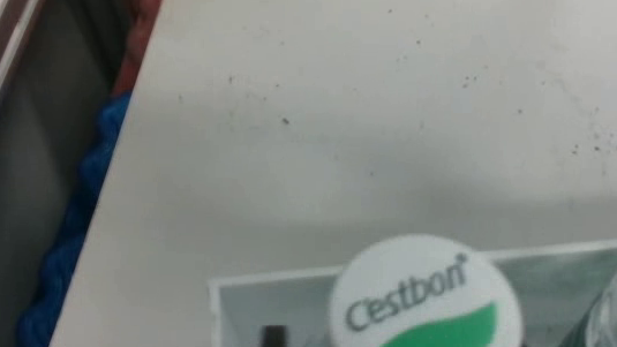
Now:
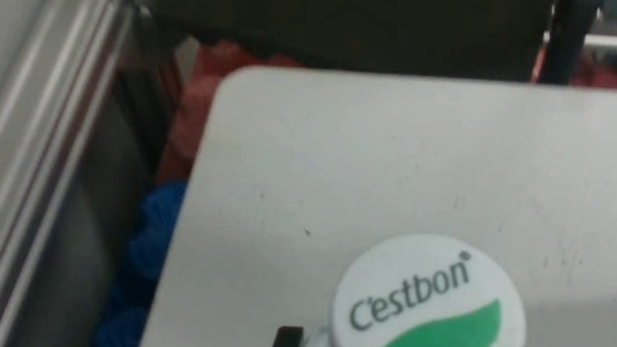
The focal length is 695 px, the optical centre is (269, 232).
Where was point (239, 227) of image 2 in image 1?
[202, 116]
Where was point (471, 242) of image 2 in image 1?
[484, 129]
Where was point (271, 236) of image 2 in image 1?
[241, 127]
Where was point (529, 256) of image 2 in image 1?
[556, 143]
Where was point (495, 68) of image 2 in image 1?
out of view
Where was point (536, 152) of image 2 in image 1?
[562, 23]
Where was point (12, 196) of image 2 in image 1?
out of view
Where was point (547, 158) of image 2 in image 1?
[575, 29]
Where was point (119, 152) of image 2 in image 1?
[69, 58]
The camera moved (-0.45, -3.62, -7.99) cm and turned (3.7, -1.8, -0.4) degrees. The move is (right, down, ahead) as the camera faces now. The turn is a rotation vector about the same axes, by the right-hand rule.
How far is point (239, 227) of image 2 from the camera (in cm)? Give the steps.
Match in image 1: (202, 116)
Lens distortion: small
Without the rotation = (202, 116) rotated by (-3.7, 1.8, 0.4) degrees = (225, 162)
Shift in y = 162 − 227 = -65 px
Pixels from centre = 162 − 232 = -70 px
Depth = (focal length × move down − pixels from centre × move ahead) ÷ shift = (695 × (-3.62) − (-70) × (-7.99)) ÷ (-65) = (-2515.9 − 559.3) ÷ (-65) = -3075.2 ÷ (-65) = 47.3 cm
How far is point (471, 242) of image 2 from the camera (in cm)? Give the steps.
Match in image 1: (484, 129)
Lens distortion: small
Without the rotation = (484, 129) rotated by (-3.7, 1.8, 0.4) degrees = (507, 175)
Shift in y = 175 − 242 = -67 px
Pixels from centre = 175 − 232 = -57 px
Depth = (focal length × move down − pixels from centre × move ahead) ÷ shift = (695 × (-3.62) − (-57) × (-7.99)) ÷ (-67) = (-2515.9 − 455.43) ÷ (-67) = -2971.33 ÷ (-67) = 44.3 cm
